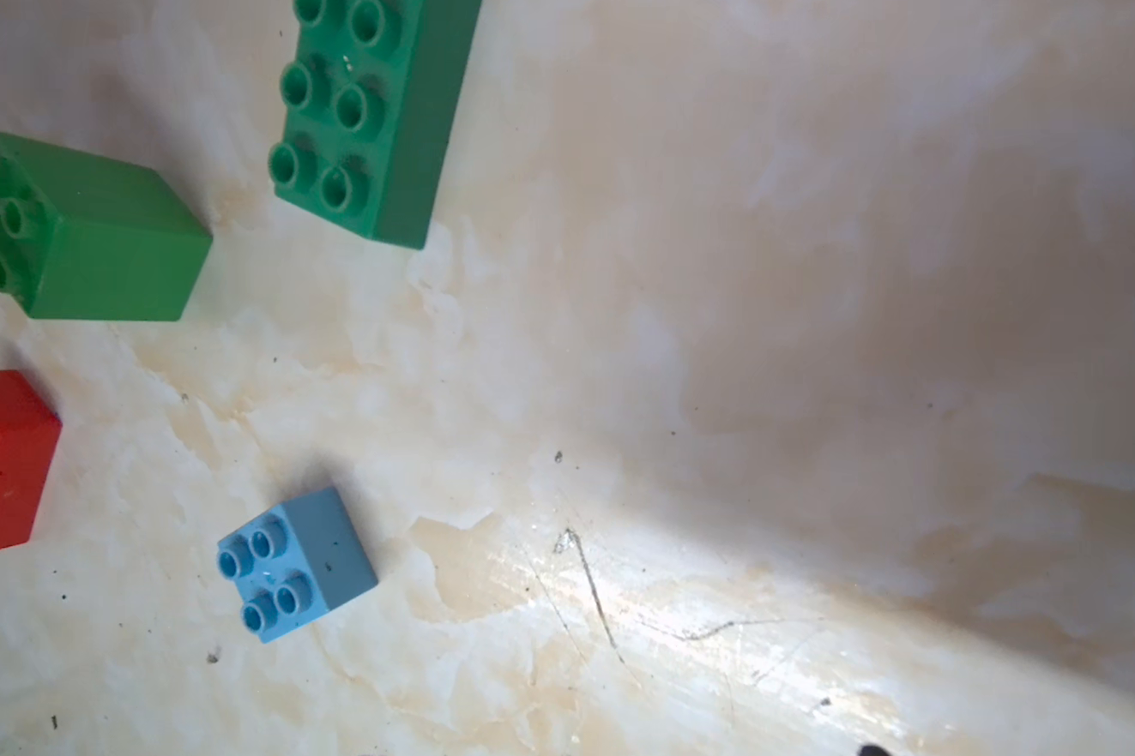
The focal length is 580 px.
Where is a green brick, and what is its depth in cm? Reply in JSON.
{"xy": [92, 245], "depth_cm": 15.1}
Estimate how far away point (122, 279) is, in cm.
16.4
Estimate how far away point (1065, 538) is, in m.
0.11
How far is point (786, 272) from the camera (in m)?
0.12
